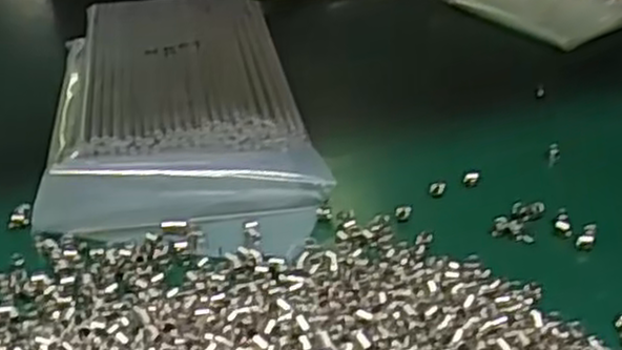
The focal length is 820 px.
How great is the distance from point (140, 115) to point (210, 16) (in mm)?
221

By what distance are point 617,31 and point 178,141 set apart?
19.78 inches

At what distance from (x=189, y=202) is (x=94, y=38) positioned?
11.76 inches

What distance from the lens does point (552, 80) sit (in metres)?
0.766

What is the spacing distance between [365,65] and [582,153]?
0.260 meters

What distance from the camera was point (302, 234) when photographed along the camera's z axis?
558 millimetres

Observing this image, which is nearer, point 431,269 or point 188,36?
point 431,269

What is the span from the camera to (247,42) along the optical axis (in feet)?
2.530

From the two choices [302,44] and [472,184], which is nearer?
[472,184]

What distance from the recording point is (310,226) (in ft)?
1.863

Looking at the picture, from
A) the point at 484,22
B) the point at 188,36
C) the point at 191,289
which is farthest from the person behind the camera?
the point at 484,22

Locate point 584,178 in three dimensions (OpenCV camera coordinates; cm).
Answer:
(20.5, 0.2, 61.5)

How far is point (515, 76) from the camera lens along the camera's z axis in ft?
2.543

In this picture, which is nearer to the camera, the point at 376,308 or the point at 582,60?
the point at 376,308

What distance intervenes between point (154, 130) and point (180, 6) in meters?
0.279

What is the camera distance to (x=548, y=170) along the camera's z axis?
63.1cm

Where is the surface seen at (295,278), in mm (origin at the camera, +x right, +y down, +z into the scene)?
(-9, 64, 508)

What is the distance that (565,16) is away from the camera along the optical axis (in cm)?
88.5

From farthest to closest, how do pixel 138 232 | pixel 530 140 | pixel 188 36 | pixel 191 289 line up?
pixel 188 36, pixel 530 140, pixel 138 232, pixel 191 289

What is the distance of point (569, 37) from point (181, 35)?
399mm

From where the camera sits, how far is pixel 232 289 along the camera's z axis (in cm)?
49.9

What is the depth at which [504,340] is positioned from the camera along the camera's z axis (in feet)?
1.404

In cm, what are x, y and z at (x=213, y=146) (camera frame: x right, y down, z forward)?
(-7.5, -2.2, 63.4)
